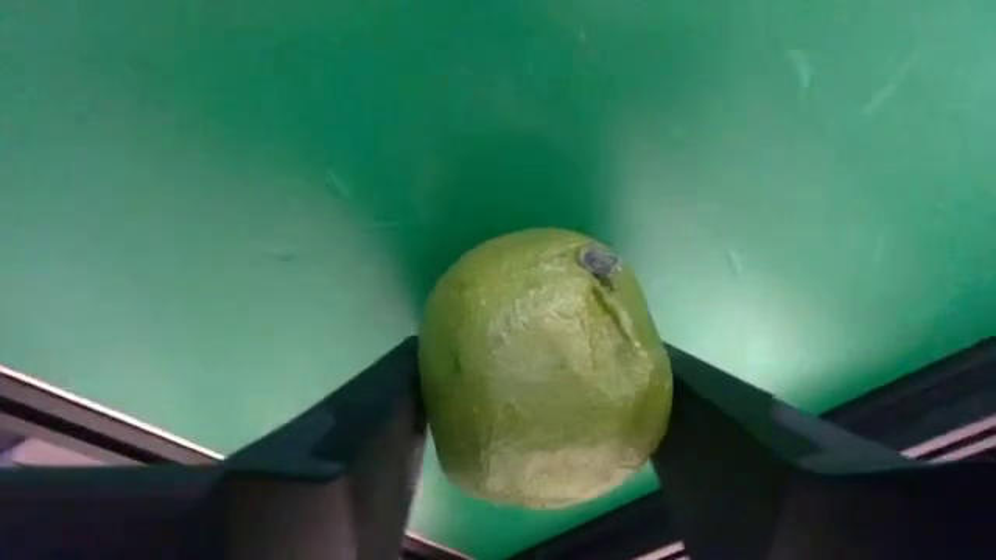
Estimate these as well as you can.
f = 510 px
Operator: How much distance separates the camera from the yellow-green round fruit?
Robot: 7.9 cm, roughly.
Operator: Width of the yellow-green round fruit please.
Robot: Probably around 4.1 cm.
